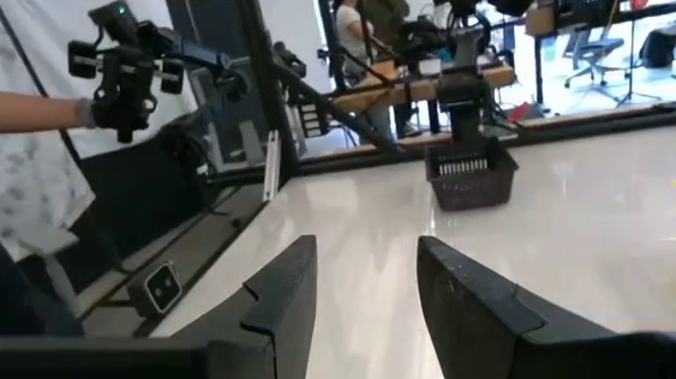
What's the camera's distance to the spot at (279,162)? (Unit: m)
The depth is 0.800 meters.
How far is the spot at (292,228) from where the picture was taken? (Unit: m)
Somewhere near 0.583 meters.
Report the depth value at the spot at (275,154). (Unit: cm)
It's roughly 79.1 centimeters from the lens.
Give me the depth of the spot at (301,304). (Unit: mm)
The camera is 78 millimeters from the spot at (301,304).
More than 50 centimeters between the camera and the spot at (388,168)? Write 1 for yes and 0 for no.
1
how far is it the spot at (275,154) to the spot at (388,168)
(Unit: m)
0.228 meters
